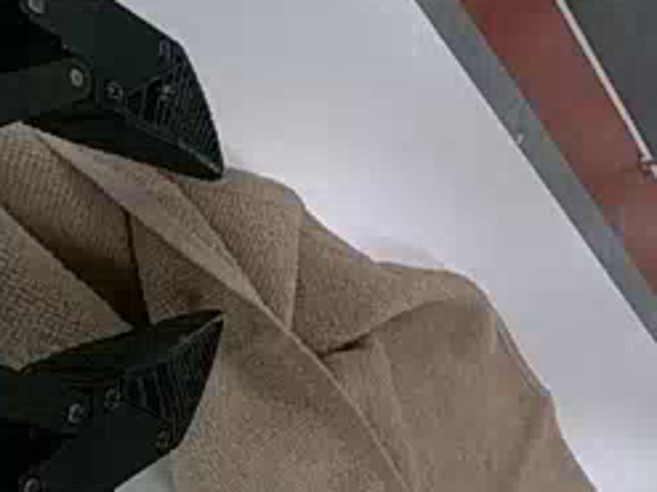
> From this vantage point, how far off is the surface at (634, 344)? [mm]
Roughly 545 millimeters.
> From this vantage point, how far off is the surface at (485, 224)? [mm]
Roughly 413 millimeters.
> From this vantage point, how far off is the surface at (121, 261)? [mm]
Roughly 235 millimeters.
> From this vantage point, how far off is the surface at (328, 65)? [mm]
Roughly 343 millimeters.
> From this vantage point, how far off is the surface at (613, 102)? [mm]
Roughly 2993 millimeters.
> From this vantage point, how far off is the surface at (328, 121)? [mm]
Roughly 334 millimeters.
